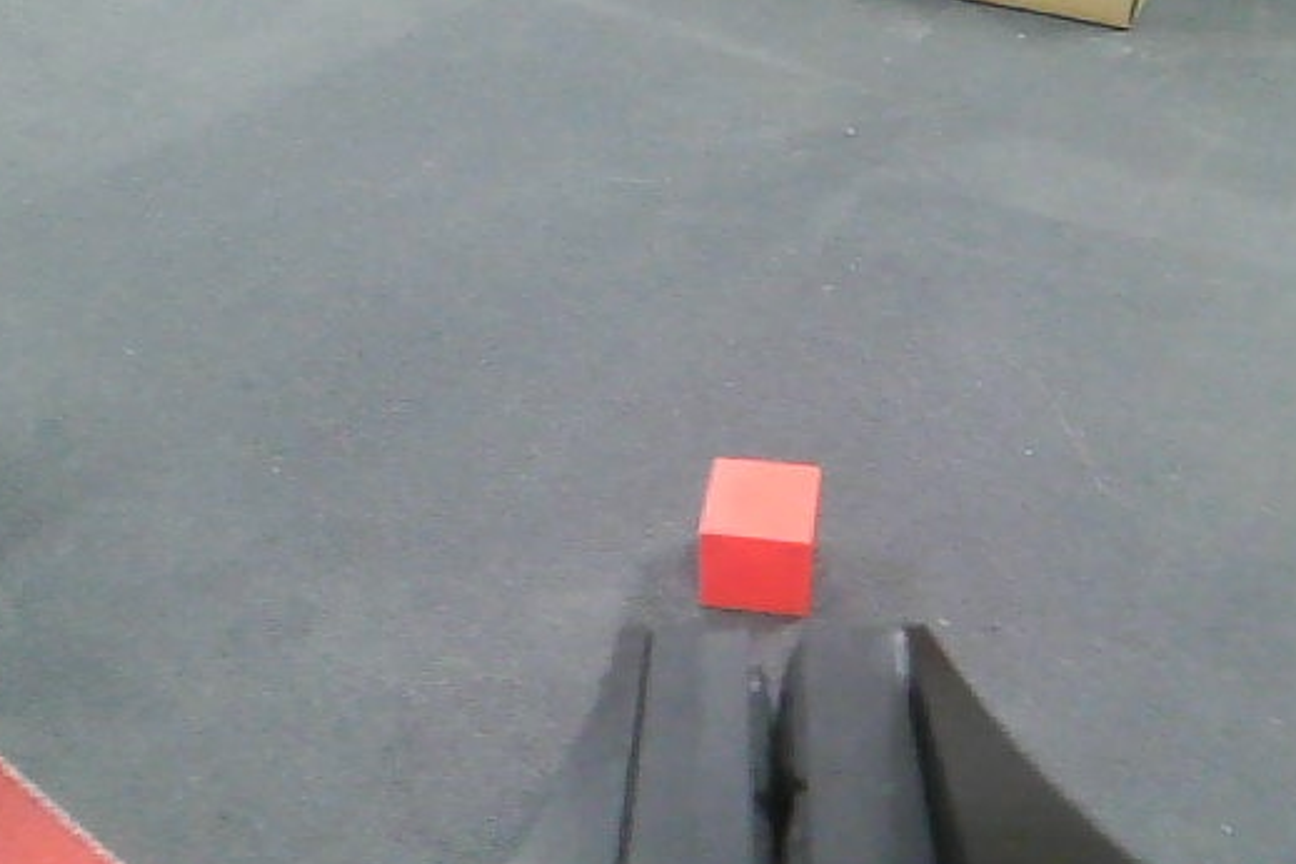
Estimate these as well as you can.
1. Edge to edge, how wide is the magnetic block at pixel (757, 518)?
3.6 centimeters.
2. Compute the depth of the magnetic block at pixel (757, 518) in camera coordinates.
37.9 centimeters.
